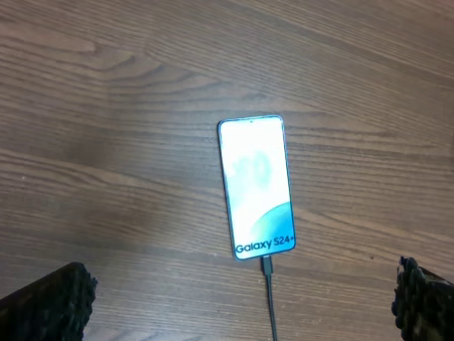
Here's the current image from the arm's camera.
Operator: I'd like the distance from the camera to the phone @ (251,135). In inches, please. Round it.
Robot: 14 in.
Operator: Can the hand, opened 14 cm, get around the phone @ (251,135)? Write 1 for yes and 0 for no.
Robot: 1
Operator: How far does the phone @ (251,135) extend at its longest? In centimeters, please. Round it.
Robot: 15 cm.
